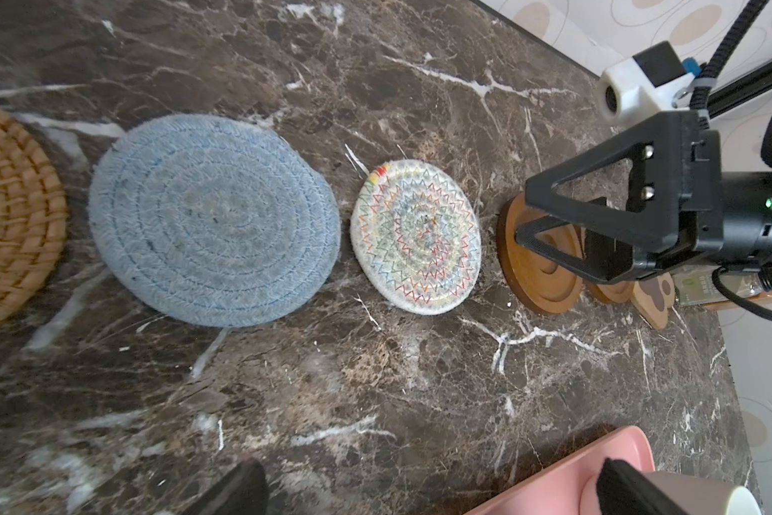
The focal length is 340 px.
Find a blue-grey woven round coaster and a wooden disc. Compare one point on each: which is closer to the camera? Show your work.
Blue-grey woven round coaster: at (216, 223), depth ≈ 16.6 cm
Wooden disc: at (546, 286), depth ≈ 30.2 cm
Comparison: 16.6 < 30.2
Closer: blue-grey woven round coaster
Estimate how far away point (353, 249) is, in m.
0.21
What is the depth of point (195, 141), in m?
0.17
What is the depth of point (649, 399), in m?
0.39
